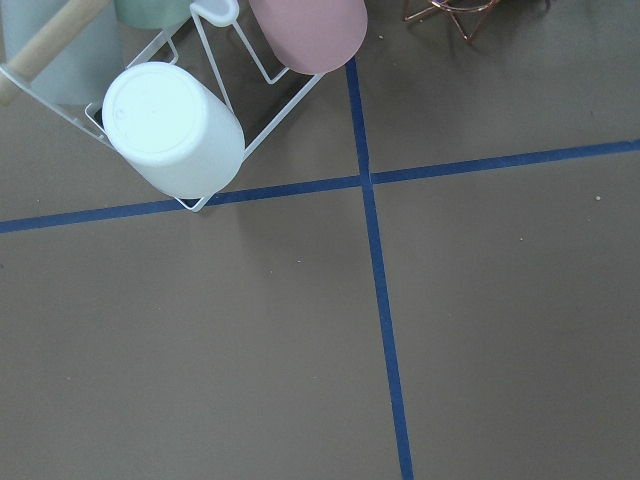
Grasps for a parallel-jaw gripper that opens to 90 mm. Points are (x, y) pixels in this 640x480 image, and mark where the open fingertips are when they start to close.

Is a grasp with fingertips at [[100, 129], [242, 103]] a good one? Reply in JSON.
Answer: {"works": true}

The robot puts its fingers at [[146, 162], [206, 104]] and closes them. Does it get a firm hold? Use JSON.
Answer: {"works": false, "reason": "too_narrow"}

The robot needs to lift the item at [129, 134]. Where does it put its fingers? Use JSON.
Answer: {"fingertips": [[126, 183], [225, 83]]}

